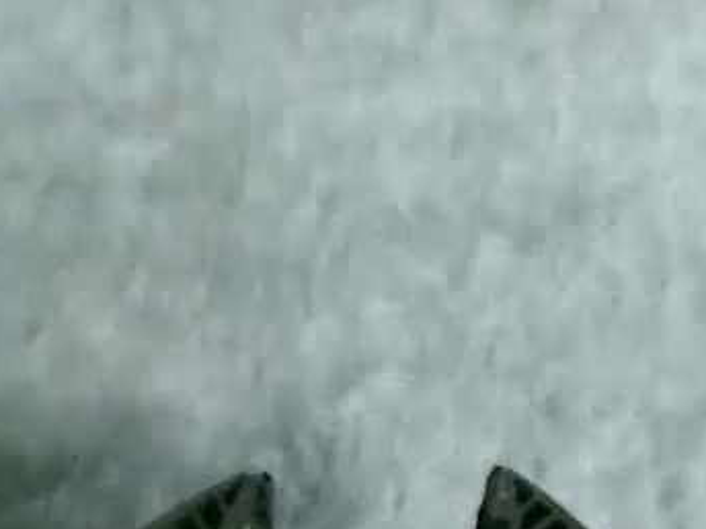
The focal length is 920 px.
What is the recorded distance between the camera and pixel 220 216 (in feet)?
0.59

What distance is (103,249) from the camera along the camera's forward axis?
17.4 cm

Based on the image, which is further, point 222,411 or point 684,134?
point 684,134

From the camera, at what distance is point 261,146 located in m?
0.19

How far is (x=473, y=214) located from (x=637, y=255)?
0.110ft

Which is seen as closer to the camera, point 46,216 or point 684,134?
point 46,216

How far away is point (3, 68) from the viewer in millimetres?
190

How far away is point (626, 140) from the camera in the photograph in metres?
0.20

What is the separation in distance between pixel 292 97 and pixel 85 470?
0.09m

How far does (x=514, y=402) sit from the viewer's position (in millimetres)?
169

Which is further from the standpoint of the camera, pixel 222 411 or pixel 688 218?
pixel 688 218

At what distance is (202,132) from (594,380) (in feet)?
0.30

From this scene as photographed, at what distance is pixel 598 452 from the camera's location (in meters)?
0.17

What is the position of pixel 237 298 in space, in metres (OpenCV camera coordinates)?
(-0.022, 0.006, 0.172)

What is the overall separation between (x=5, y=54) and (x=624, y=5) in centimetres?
13.5

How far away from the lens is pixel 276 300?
173 mm

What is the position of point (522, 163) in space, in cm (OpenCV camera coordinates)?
(3.5, -2.1, 19.2)

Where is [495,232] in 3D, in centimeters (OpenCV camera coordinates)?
(2.8, -0.6, 18.5)

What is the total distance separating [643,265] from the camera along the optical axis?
0.18m

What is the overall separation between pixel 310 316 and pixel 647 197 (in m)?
0.07

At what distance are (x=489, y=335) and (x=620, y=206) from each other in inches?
1.62
